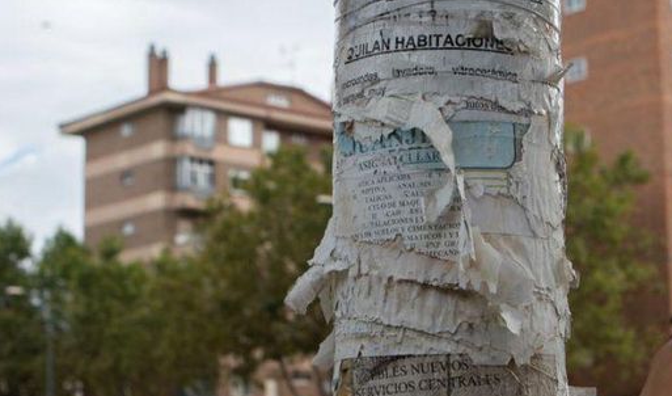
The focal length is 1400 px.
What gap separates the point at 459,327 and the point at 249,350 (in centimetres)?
4731

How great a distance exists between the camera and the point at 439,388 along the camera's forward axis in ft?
5.85

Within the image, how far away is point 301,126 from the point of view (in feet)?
248

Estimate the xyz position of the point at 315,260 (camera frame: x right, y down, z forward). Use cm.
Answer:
(-3, 9, 196)

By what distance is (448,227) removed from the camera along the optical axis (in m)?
1.82

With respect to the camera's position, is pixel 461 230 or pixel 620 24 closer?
pixel 461 230

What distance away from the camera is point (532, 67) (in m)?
1.95

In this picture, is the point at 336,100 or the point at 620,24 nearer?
the point at 336,100

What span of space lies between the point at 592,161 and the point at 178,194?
30673mm

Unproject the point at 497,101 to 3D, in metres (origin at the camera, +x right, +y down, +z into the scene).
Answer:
(0.22, -0.13, 1.90)

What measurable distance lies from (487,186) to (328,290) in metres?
0.27

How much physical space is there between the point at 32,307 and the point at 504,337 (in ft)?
201

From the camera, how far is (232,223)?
4710 cm

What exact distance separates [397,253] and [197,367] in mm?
51590

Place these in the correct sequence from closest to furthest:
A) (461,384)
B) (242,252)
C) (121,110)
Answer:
1. (461,384)
2. (242,252)
3. (121,110)

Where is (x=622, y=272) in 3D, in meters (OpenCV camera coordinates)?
(9.09, 2.34, 43.90)

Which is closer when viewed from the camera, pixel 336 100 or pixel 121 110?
pixel 336 100

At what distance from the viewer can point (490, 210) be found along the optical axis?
6.07ft

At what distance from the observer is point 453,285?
1.80 metres

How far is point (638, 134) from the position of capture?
49501mm

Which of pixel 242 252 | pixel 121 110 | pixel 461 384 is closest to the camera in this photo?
pixel 461 384

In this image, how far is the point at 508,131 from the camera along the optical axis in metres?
1.89

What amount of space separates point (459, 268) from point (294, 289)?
1.02 ft
